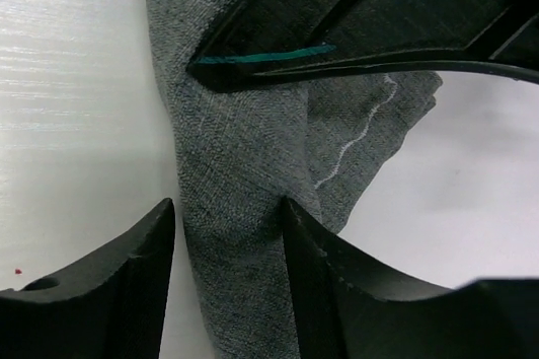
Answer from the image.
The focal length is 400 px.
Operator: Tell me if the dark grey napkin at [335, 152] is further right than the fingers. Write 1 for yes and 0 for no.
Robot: 1
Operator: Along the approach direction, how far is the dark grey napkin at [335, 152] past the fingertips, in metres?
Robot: Approximately 0.035m
